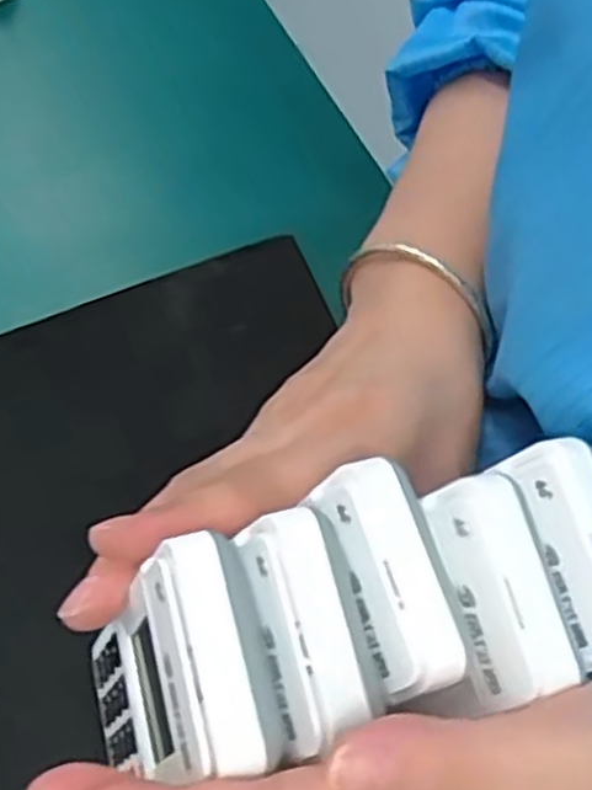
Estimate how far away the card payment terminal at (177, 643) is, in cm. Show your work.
Edges: (190, 533), (190, 784)
Physical size ≈ 6.9 cm
Apparent size = 784 - 533 = 251 px
Focal length ≈ 890 px
Distance = focal length * physical size / apparent size = 890 * 6.9 / 251 = 24.5 cm
